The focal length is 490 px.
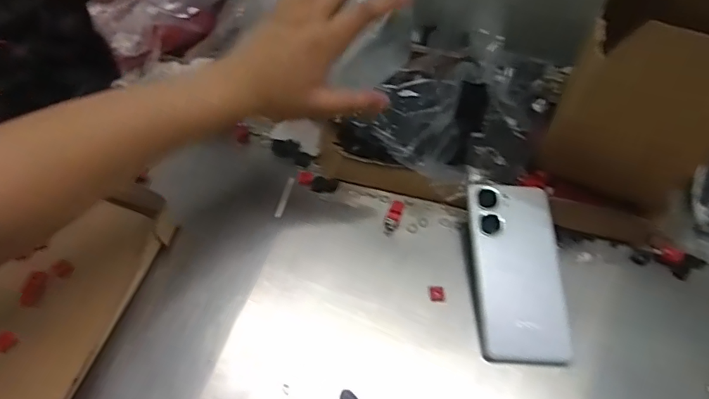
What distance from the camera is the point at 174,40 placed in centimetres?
54.4

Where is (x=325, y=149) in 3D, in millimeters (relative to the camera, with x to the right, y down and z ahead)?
(-32, -55, 534)

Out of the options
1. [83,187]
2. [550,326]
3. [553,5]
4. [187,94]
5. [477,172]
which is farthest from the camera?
[553,5]

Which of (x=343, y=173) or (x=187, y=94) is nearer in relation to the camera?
(x=187, y=94)

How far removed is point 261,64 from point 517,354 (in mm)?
324

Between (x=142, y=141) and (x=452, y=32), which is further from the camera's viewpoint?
(x=452, y=32)

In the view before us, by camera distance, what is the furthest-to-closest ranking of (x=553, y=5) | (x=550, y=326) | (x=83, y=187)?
(x=553, y=5)
(x=550, y=326)
(x=83, y=187)

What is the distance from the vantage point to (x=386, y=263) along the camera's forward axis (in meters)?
0.472

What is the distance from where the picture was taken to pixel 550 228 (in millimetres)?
471

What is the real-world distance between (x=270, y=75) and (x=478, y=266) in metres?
0.249

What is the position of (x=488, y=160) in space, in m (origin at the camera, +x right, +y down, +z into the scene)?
(0.138, -0.041, 0.521)

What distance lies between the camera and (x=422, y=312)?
44.4cm

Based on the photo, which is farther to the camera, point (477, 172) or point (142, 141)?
point (477, 172)

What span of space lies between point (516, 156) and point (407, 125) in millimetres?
131

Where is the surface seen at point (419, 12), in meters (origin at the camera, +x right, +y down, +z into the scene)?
(0.086, -0.248, 0.648)

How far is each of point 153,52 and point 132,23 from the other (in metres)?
0.037

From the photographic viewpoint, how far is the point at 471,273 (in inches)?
18.14

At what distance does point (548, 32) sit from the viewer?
61.2 centimetres

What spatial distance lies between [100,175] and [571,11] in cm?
54.8

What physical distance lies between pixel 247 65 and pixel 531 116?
32.5 centimetres

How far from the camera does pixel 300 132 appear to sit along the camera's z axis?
543mm

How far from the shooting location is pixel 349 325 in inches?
16.82

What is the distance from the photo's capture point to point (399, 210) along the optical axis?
19.47 inches
